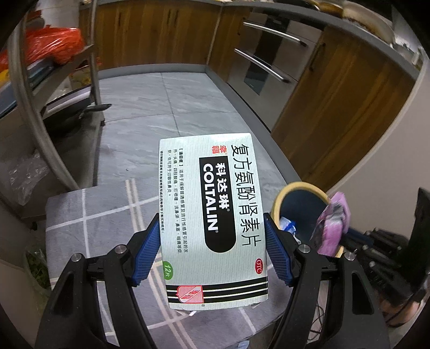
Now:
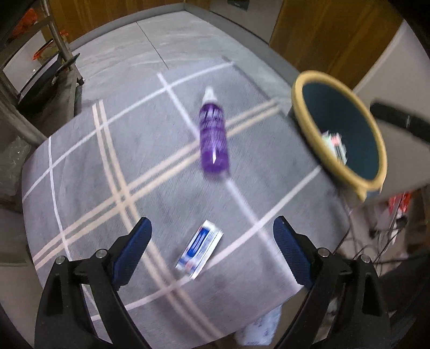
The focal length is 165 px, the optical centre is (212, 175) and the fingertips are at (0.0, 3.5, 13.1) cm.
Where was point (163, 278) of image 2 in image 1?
[169, 314]
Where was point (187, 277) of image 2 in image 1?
[185, 315]
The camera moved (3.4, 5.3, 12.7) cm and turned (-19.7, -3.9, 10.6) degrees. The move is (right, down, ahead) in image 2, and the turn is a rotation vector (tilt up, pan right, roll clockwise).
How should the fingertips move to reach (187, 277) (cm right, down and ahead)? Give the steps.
In image 1: (185, 315)
Lens distortion: too large to triangulate
Depth ≈ 15.5 cm
Right of the camera ≈ -2.8 cm
Down from the camera ≈ 11.2 cm
From the fingertips = (right, down, depth) - fingertips = (-2.8, 11.2, 15.5) - (0.0, 3.5, 13.1) = (-2.8, 7.7, 2.4) cm
Between the fingers? no
